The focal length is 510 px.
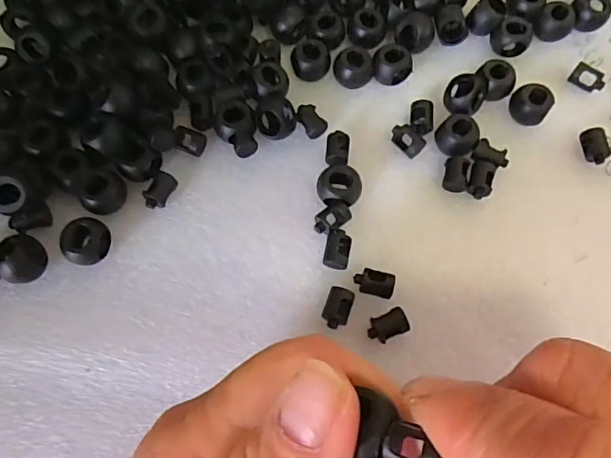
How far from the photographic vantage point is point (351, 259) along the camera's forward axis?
0.19m

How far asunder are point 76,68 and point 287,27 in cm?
9.2

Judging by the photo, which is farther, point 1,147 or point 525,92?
point 525,92

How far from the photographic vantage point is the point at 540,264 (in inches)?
7.84

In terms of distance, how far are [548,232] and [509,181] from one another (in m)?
0.03

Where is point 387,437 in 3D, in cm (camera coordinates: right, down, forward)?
(1.7, 4.4, 10.9)

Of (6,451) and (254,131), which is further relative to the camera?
(254,131)

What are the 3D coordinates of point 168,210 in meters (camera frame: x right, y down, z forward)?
(-0.055, -0.007, 0.201)

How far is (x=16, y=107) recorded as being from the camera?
20.1cm

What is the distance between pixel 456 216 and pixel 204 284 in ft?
0.34

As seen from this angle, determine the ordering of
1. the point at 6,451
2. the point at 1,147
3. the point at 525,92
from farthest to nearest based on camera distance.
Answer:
the point at 525,92
the point at 1,147
the point at 6,451

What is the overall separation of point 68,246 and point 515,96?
192 mm

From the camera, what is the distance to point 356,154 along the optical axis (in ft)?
0.69

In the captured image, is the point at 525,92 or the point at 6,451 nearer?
the point at 6,451

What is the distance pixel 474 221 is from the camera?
0.675 ft

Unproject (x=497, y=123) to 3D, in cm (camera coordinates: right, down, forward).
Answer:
(8.3, -4.6, 22.1)

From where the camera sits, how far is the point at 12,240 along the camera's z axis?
0.599 feet

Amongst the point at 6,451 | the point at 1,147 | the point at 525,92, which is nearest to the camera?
the point at 6,451

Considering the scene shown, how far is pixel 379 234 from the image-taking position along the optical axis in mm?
200

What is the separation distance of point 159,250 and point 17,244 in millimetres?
50

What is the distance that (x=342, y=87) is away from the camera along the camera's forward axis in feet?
0.74

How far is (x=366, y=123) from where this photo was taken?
0.714 ft
